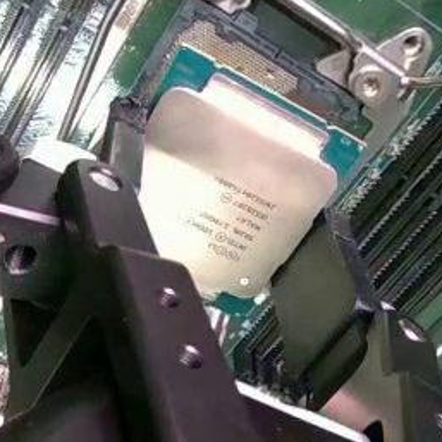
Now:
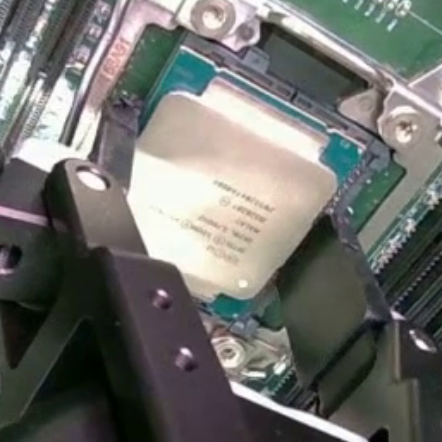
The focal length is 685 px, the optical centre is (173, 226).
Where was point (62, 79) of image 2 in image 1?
[80, 34]
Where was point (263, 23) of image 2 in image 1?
out of view
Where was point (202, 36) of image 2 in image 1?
out of view
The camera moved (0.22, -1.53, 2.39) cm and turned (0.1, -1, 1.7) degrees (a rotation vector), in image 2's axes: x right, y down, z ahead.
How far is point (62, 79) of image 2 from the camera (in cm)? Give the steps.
Match in image 1: (80, 34)
Lens distortion: small
Without the rotation = (80, 34) rotated by (-0.1, 1, -1.7) degrees = (87, 38)
Parallax in y = 38 - 79 = -41 px
Pixels from centre = 38 - 226 = -188 px
Depth = (focal length * move down - pixels from centre * move ahead) / parallax = (685 * (-1.53) - (-188) * 2.39) / (-41) = (-1048.05 - (-449.32)) / (-41) = -598.73 / (-41) = 14.6 cm
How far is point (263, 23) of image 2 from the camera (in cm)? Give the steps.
Match in image 1: out of view, so can't triangulate
Depth ~ 13.6 cm
